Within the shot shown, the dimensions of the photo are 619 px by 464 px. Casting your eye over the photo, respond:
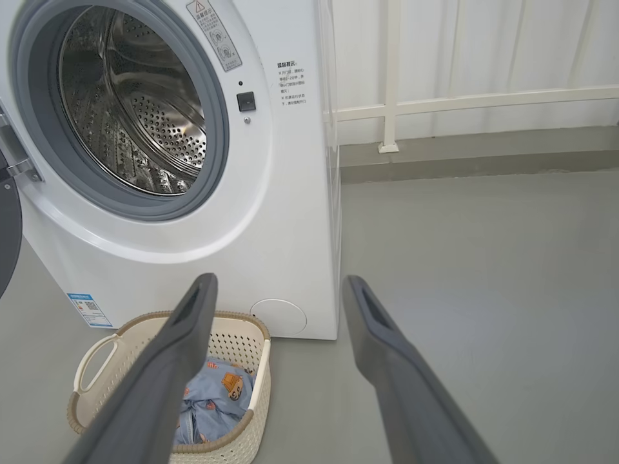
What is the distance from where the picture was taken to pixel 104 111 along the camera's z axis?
2.125ft

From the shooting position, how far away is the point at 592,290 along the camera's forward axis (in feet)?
2.223

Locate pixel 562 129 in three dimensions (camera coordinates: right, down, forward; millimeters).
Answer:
(916, -374, 1245)

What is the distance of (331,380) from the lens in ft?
1.818

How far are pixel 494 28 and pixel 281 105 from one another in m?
1.027

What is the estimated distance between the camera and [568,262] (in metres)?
0.753

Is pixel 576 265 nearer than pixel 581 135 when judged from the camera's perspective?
Yes

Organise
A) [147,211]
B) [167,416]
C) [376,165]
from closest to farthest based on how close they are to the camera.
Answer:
[167,416], [147,211], [376,165]

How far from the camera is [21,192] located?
0.472 meters

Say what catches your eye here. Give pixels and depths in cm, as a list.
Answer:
- white railing (501, 100): 111.9 cm
- dark skirting strip (501, 158): 111.9 cm

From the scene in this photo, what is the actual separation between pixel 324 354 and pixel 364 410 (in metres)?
0.119

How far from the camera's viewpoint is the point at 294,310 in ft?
1.836

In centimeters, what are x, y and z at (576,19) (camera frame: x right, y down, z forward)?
(79.8, -63.8, 100.5)

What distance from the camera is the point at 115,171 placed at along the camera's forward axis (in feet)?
1.777

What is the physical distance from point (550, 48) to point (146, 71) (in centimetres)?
119.8

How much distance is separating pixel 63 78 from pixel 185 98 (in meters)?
0.257

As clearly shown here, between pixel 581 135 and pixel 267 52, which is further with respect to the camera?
pixel 581 135

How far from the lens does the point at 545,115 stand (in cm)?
122.2
